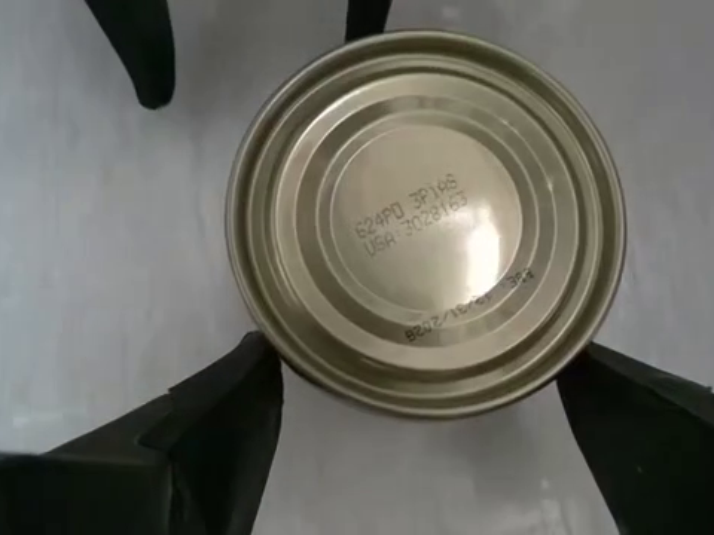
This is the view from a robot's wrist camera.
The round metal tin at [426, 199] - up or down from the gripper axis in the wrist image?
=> In the picture, up.
